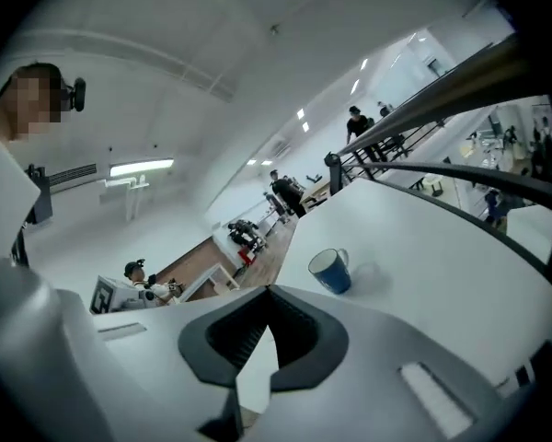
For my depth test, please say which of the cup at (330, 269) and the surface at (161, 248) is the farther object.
the surface at (161, 248)

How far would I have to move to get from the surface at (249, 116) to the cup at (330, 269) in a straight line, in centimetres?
Around 338 cm, point to point.

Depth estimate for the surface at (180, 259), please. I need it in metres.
The depth is 2.90 m.

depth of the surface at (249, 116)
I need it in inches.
Maybe 101 in.

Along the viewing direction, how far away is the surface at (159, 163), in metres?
Approximately 1.96 m.

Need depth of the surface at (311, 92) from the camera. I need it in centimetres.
Looks like 208 cm.

